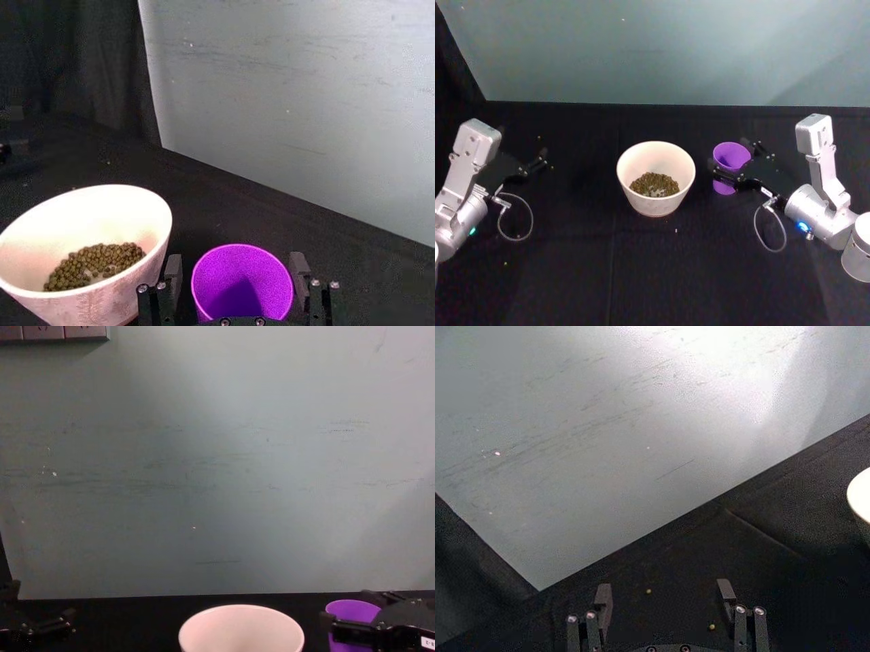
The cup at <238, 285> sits 0.204 m from the camera.
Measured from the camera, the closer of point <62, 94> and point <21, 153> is point <21, 153>.
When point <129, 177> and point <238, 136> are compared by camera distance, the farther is point <238, 136>.
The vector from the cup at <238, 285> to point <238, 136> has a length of 0.622 m.
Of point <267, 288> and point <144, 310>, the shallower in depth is point <144, 310>.
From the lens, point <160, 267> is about 0.223 m away.
